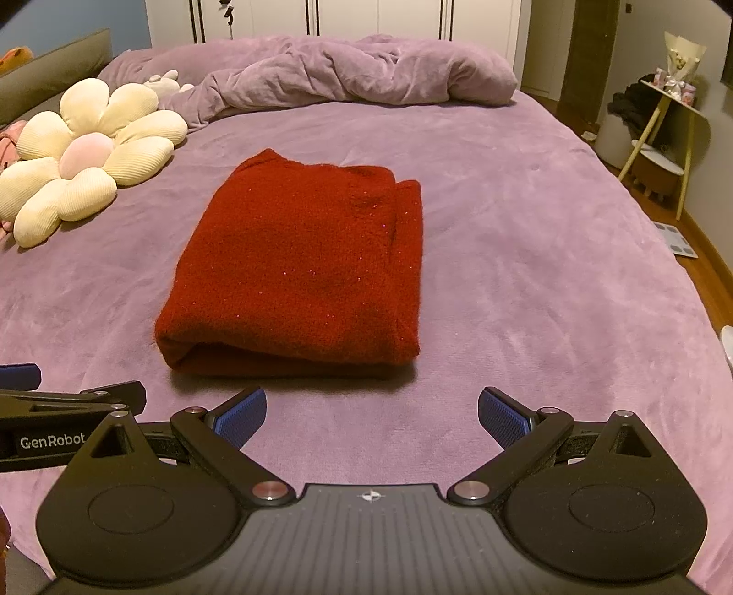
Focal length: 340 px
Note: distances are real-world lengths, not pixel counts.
Prompt: How far is it from point (579,115) over to point (582,182)? Answer in a sentence.
Response: The vector from point (579,115) to point (582,182) has a length of 3.054 meters.

Prompt: how far away is point (281,393) from point (327,201)
Answer in a sentence.
Response: Point (327,201) and point (281,393) are 0.190 meters apart.

Prompt: Compare point (579,115) with point (582,182): which one is closer to the camera? Answer in a sentence.
Response: Checking point (579,115) against point (582,182), the one with less depth is point (582,182).

Prompt: Does the gap between the lens and point (420,423) exceed 0.1 meters?
Response: yes

